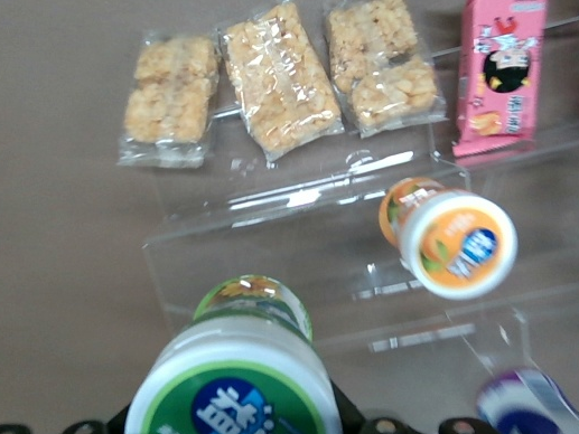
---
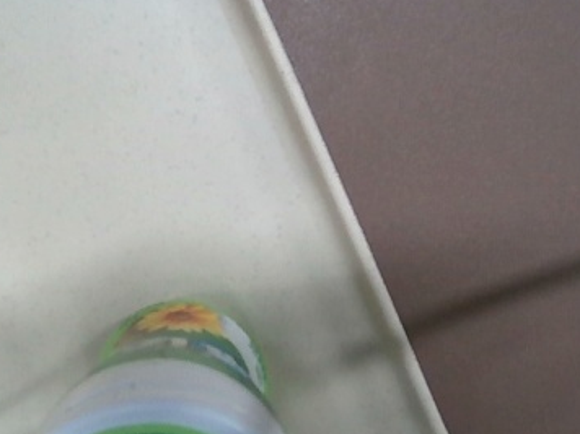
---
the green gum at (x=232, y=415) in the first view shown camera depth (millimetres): 102
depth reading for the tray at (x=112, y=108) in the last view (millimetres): 175
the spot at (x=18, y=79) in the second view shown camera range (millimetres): 173
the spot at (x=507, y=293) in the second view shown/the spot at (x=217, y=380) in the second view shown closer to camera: spot at (x=217, y=380) in the second view shown
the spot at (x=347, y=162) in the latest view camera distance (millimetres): 181
